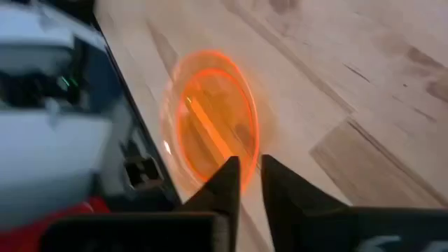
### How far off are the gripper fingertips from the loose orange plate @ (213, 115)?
14.1 centimetres

